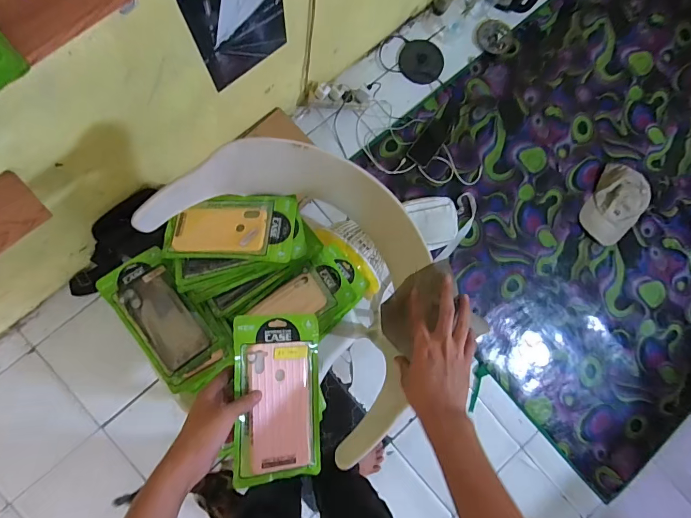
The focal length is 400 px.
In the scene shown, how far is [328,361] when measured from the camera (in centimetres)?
80.7

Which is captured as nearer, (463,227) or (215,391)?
(215,391)

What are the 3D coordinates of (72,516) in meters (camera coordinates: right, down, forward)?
(-0.736, 0.694, 1.082)

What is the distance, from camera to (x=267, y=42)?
0.893 metres

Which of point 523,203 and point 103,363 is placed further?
point 523,203

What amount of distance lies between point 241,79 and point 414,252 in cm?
65.1

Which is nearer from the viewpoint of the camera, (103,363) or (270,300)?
(270,300)

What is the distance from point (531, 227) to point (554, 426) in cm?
64.0

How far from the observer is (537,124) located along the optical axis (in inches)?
52.46

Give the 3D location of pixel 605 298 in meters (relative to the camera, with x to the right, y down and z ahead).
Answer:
(0.851, 0.130, 1.314)

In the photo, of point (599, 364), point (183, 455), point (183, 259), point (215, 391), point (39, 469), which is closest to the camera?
point (183, 455)

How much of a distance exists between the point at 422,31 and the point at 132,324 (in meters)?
1.261

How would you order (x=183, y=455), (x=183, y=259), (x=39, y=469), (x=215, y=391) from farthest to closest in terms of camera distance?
(x=39, y=469), (x=183, y=259), (x=215, y=391), (x=183, y=455)

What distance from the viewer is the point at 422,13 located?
1322 millimetres

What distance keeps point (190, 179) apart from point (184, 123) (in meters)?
0.416

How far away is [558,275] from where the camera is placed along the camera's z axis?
4.317 feet

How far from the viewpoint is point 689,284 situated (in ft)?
4.430

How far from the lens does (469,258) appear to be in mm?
1283

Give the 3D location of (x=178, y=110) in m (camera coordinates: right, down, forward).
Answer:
(-0.363, -0.322, 0.873)

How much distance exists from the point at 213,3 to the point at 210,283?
1.590ft

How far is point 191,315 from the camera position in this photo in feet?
2.161

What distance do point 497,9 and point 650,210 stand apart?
0.841m

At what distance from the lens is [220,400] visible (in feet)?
1.608
